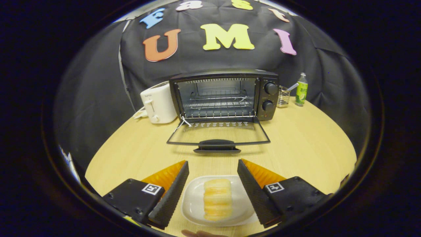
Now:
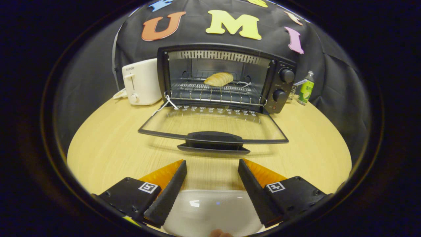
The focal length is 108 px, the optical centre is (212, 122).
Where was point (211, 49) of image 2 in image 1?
[208, 78]
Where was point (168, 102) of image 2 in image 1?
[184, 122]
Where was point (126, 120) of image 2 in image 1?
[150, 135]
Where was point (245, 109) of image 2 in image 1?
[240, 120]
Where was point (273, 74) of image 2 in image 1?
[259, 89]
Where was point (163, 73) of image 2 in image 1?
[176, 99]
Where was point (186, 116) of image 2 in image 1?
[197, 130]
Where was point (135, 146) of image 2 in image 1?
[163, 153]
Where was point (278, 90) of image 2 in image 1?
[265, 101]
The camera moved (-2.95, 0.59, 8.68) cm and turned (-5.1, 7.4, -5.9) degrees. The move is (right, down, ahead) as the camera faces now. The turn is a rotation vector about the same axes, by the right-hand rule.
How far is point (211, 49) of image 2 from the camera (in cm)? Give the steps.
In image 1: (208, 78)
Lens distortion: too large to triangulate
Depth by eye ≈ 16.9 cm
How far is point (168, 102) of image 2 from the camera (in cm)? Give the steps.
In image 1: (184, 122)
Lens distortion: too large to triangulate
Depth by eye ≈ 25.4 cm
